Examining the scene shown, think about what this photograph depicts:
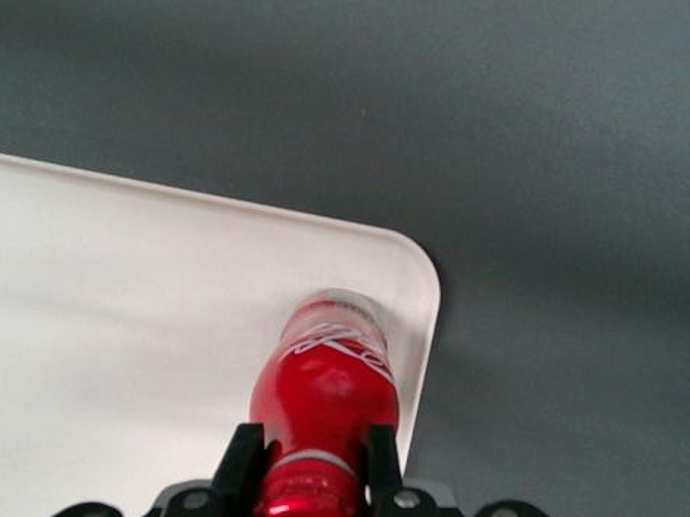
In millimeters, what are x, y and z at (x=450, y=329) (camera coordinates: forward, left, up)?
(306, -57, -38)

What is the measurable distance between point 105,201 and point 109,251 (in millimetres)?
28

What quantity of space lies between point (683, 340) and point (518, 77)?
167 mm

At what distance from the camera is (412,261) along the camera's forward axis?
1.001ft

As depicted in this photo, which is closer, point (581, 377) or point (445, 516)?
point (445, 516)

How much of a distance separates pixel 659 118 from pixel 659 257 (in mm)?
74

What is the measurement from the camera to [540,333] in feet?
1.000

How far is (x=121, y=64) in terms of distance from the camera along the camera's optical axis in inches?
12.14

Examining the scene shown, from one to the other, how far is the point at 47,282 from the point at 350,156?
0.591 feet

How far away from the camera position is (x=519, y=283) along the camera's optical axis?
0.305m

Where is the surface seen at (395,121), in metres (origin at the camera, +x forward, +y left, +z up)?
(0.305, -0.027, 0.073)

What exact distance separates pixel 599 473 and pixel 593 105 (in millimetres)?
198

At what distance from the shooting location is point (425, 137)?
30.5cm

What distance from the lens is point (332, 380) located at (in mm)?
157

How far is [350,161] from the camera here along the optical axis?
0.306 metres

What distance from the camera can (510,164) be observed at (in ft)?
0.996

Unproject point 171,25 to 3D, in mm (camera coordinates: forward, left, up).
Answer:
(307, 94, 127)

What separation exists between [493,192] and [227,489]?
0.751ft

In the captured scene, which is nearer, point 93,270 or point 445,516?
point 445,516

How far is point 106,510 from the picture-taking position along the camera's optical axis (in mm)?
107
